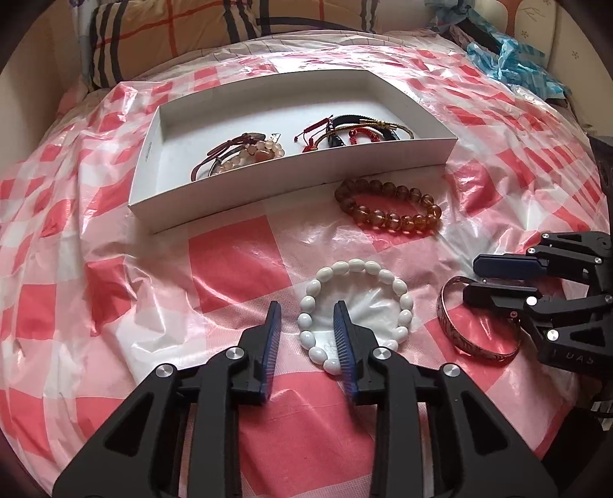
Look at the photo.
How much distance separates the camera from the surface at 220,132, in cm? -> That's 22.3 cm.
The white tray @ 153,168 or the surface at 419,257, farther from camera? -> The more distant is the white tray @ 153,168.
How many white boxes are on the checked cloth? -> just one
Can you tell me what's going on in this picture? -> Black gripper jaws reach over a red and white checked cloth where bracelets lie in front of a white box holding more of them.
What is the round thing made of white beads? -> a beaded bracelet
